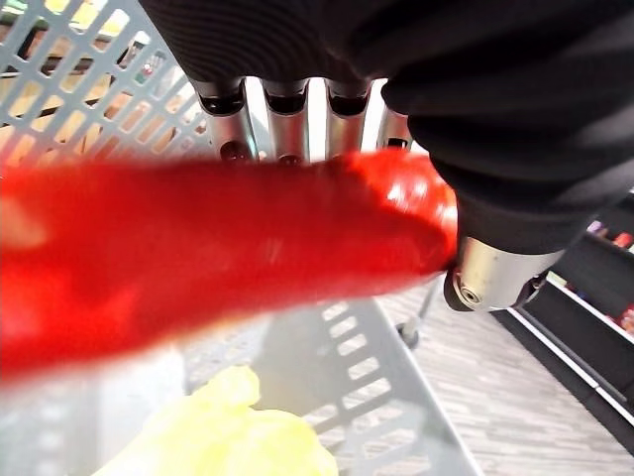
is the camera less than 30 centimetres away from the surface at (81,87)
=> Yes.
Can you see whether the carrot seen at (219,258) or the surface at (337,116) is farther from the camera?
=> The surface at (337,116).
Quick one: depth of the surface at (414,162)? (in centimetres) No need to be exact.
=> 14 centimetres.
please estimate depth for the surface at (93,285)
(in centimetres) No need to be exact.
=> 9 centimetres.
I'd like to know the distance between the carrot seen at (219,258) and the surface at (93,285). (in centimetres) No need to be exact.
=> 4 centimetres.
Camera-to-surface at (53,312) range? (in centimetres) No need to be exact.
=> 8 centimetres.
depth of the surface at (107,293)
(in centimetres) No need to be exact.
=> 9 centimetres.
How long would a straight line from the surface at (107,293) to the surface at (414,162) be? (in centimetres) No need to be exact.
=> 13 centimetres.
